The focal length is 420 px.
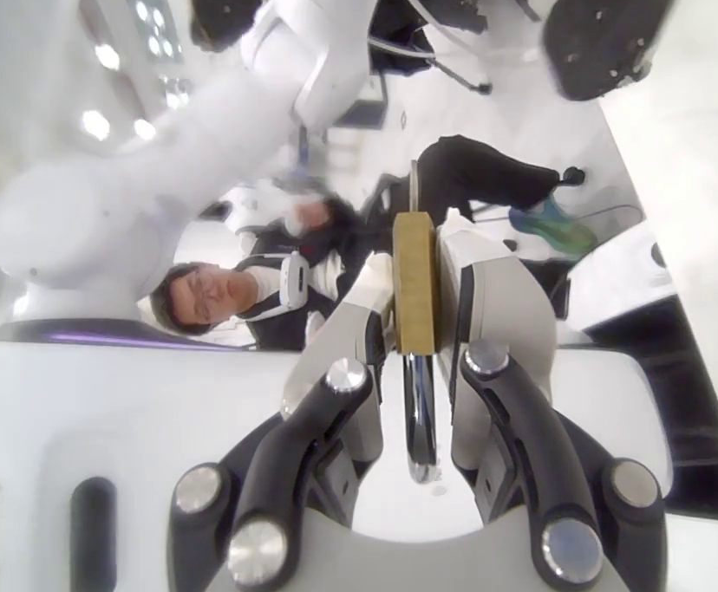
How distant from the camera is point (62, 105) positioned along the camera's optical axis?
370.9 centimetres

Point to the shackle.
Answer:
[417,427]

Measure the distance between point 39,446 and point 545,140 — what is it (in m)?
1.56

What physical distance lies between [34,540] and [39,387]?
0.09 meters

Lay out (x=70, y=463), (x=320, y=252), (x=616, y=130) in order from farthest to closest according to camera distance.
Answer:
(x=320, y=252)
(x=616, y=130)
(x=70, y=463)

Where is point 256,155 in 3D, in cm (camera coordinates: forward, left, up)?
(44.2, 10.7, 14.6)

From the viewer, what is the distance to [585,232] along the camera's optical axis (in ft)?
3.79

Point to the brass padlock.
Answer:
(414, 294)

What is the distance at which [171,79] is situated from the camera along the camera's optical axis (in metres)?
4.26

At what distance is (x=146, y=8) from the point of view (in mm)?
3964

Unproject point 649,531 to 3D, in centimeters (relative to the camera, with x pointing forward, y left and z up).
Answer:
(6.0, -4.6, -3.8)

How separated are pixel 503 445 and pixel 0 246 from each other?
439 mm

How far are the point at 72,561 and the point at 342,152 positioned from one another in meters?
3.66

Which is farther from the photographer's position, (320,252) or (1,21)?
(1,21)

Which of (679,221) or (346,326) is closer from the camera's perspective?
(346,326)

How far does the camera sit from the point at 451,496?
323mm

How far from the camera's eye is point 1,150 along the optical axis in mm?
3392

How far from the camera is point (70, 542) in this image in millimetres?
254

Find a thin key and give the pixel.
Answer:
(414, 188)

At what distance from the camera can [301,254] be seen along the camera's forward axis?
1.24 m
